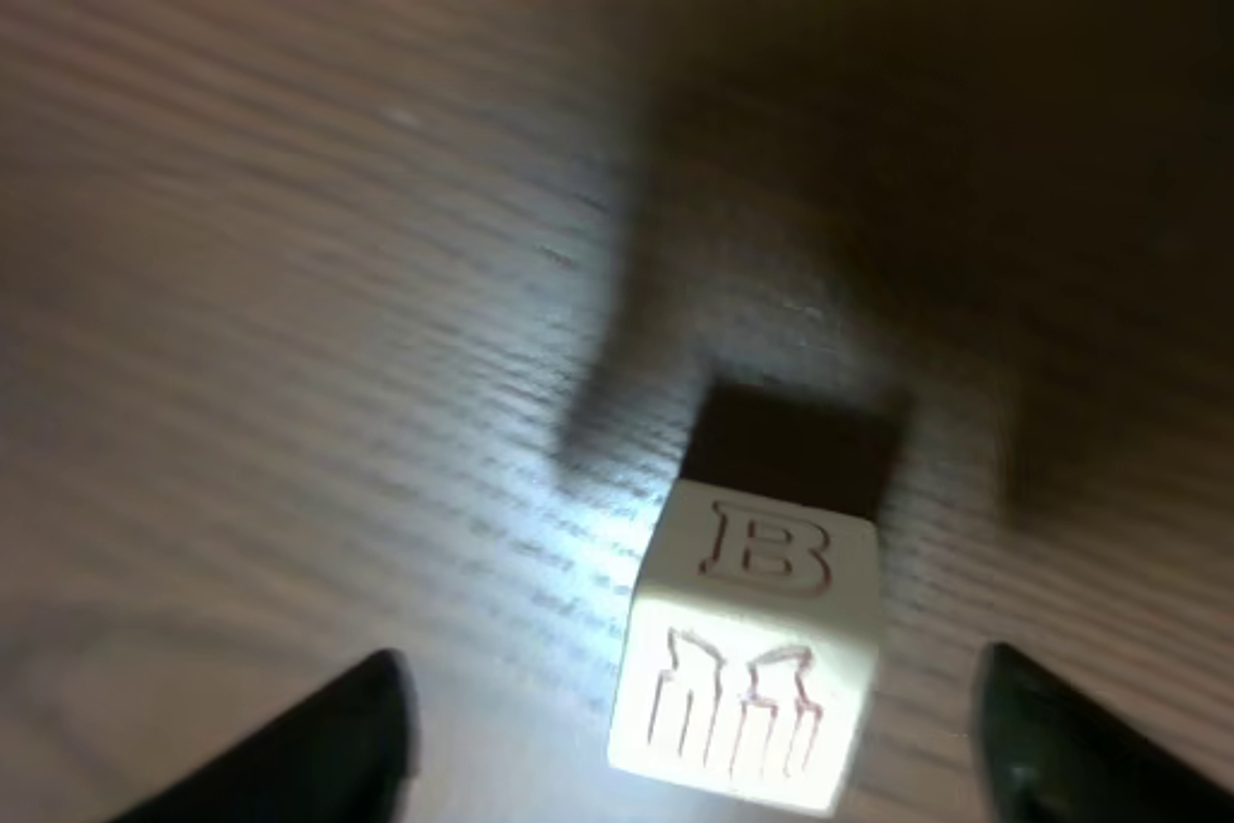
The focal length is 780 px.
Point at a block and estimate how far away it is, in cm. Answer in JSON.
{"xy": [752, 649], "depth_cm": 9.1}
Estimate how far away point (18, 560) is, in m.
0.15
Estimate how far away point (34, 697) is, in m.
0.16
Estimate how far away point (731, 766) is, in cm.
9.8
